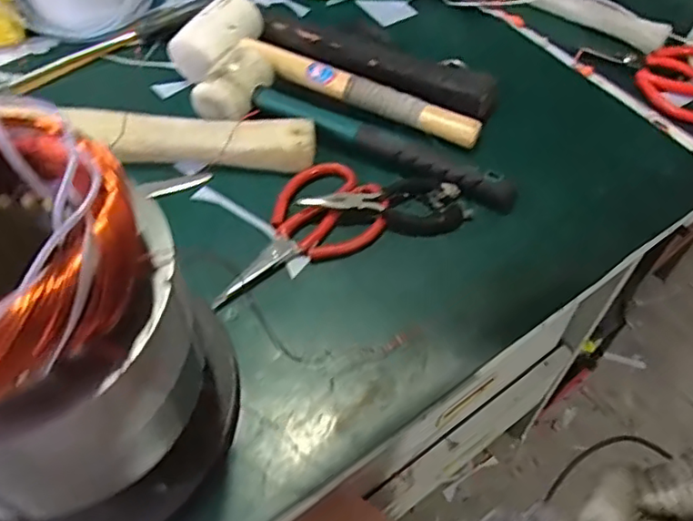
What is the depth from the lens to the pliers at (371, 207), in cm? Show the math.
Opposite edges: (296, 204), (463, 204)
Physical size across the line of sight ≈ 13.5 cm
Size in the image = 463 - 296 = 167 px
Focal length ≈ 590 px
Depth = focal length · physical size / size in the image = 590 · 13.5 / 167 = 47.7 cm
